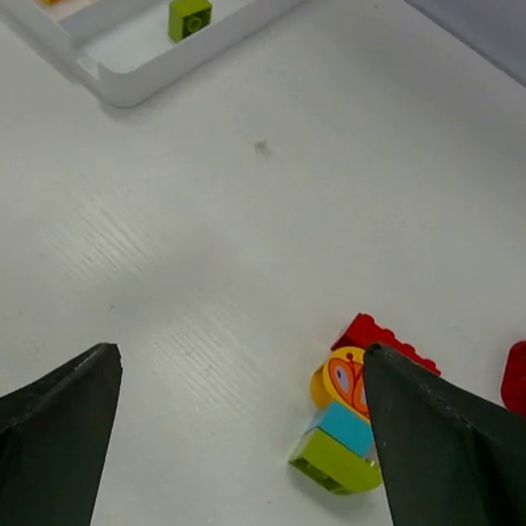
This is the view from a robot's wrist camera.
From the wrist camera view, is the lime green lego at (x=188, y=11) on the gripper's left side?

Yes

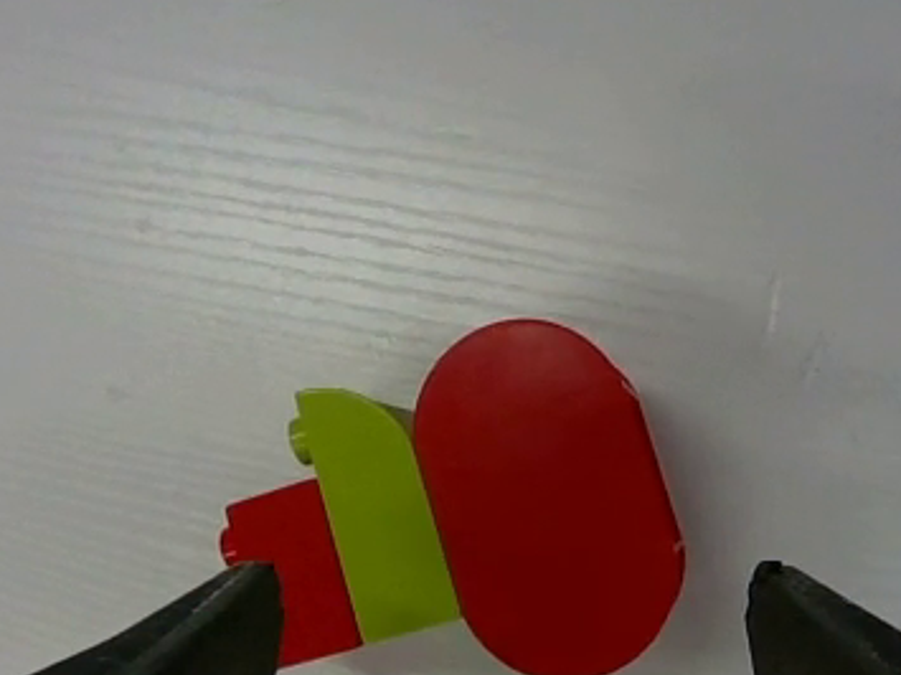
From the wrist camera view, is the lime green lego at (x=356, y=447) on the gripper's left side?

Yes

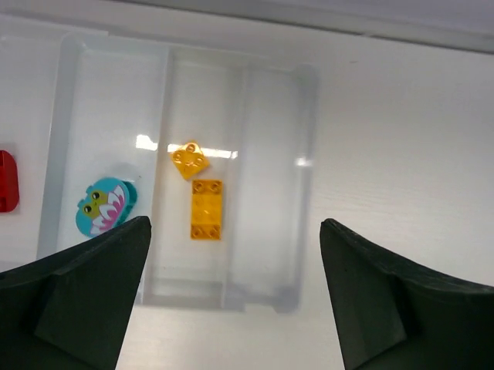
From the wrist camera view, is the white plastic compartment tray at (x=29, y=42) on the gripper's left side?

Yes

